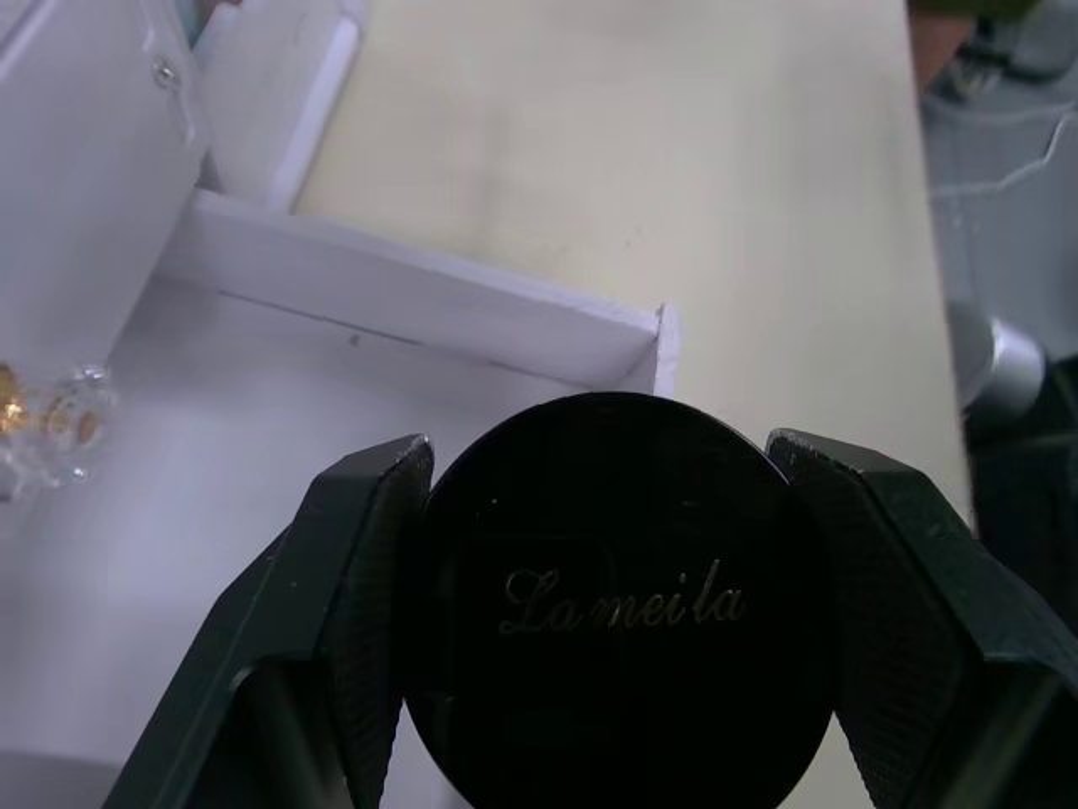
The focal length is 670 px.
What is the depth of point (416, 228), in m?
0.219
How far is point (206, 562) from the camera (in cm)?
15.8
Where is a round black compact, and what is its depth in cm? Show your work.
Location: (615, 636)
Edges: (401, 600), (827, 600)
Size in the image = 827 - 401 = 426 px
Physical size ~ 4.8 cm
Depth = focal length * physical size / size in the image = 670 * 4.8 / 426 = 7.5 cm
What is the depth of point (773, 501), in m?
0.078
